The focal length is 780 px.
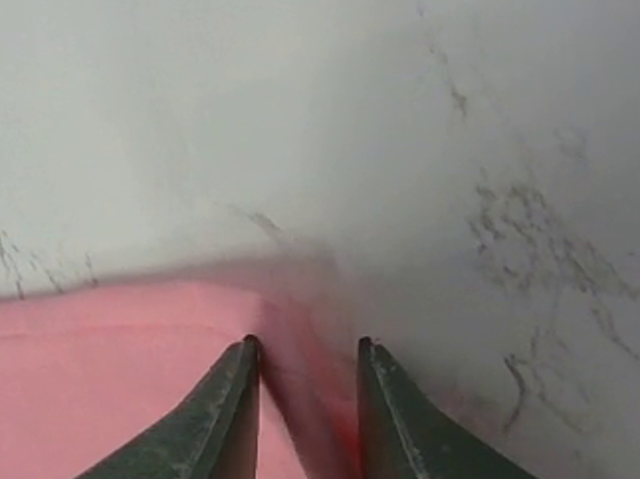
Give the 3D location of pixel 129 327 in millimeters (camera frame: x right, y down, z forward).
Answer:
(-47, 22, 191)

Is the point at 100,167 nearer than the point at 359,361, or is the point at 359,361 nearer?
the point at 359,361

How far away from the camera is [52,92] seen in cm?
19.3

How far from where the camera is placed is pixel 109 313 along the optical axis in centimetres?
19.4

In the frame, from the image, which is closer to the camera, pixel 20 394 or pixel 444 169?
pixel 444 169

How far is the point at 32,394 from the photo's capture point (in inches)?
8.61

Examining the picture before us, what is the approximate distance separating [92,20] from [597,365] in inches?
5.25

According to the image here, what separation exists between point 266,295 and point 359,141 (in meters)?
0.040

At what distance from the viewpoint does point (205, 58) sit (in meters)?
0.164

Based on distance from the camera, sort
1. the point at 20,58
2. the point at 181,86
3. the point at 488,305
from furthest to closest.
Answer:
the point at 20,58 → the point at 181,86 → the point at 488,305

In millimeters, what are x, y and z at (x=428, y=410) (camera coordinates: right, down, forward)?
(15, 24, 107)

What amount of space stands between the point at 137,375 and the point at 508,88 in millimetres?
116

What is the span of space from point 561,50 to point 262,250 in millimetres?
72

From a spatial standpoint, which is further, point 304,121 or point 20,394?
point 20,394

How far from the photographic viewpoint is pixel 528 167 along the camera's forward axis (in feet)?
0.424

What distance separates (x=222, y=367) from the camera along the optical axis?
13.1 centimetres

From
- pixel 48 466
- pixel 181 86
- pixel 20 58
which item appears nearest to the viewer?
pixel 181 86

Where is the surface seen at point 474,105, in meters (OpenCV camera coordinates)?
(0.026, -0.023, 0.133)

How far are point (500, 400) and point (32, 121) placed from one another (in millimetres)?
136

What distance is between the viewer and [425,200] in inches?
5.55

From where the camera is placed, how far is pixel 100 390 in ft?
0.661

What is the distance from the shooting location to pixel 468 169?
135 mm

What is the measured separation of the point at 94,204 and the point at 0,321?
2.25 inches
